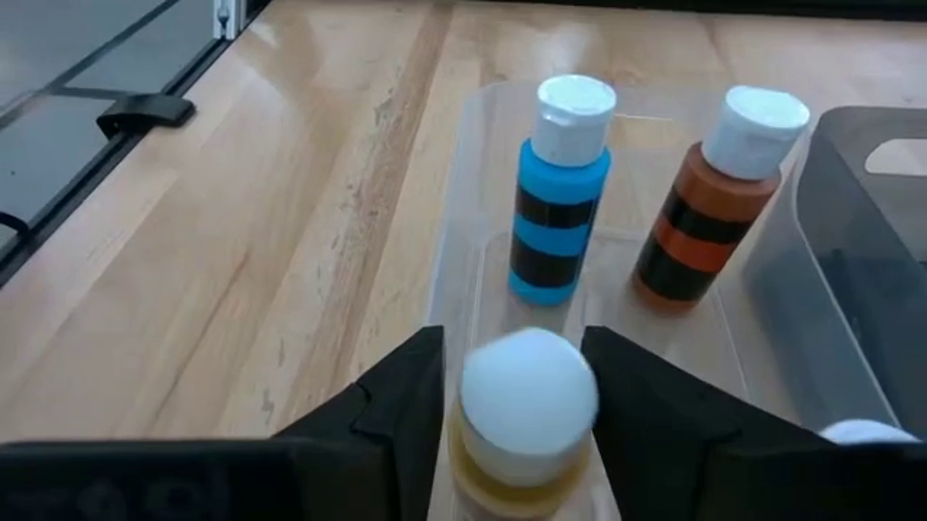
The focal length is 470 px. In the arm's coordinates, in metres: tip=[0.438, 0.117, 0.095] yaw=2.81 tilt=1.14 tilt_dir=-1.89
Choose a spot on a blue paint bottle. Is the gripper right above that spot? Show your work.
Blue paint bottle: at (558, 188)
Where the gripper would land: (500, 491)
Gap right in the picture ≈ 0.024 m
Gap up in the picture ≈ 0.079 m
Picture right, in the arm's axes = (cos(yaw), sin(yaw)) = (cos(2.81), sin(2.81)) = (-0.946, 0.326)
Picture up, in the arm's axes = (-sin(yaw), cos(yaw)) = (-0.326, -0.946)
Move = gap right × picture right + gap up × picture up = 0.024 × (-0.946, 0.326) + 0.079 × (-0.326, -0.946) = (-0.048, -0.067) m
New position = tip + move = (0.438, 0.117) + (-0.048, -0.067) = (0.390, 0.050) m
Distance to move = √((-0.048)² + (-0.067)²) = 0.082 m
Lined up (within 0.02 m)? 0.082 ≥ 0.02, so no
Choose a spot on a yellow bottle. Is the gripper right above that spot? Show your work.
Yellow bottle: at (525, 413)
Where the gripper would land: (500, 491)
Gap right in the picture ≈ 0.001 m
Gap up in the picture ≈ -0.022 m (as if seen from straight overhead; perspective puts the point's pixel above the landing spot)
Picture right, in the arm's axes = (cos(yaw), sin(yaw)) = (cos(2.81), sin(2.81)) = (-0.946, 0.326)
Picture up, in the arm's axes = (-sin(yaw), cos(yaw)) = (-0.326, -0.946)
Move = gap right × picture right + gap up × picture up = 0.001 × (-0.946, 0.326) + (-0.022) × (-0.326, -0.946) = (0.006, 0.021) m
New position = tip + move = (0.438, 0.117) + (0.006, 0.021) = (0.444, 0.138) m
Distance to move = √(0.006² + 0.021²) = 0.022 m
Lined up (within 0.02 m)? 0.022 ≥ 0.02, so no
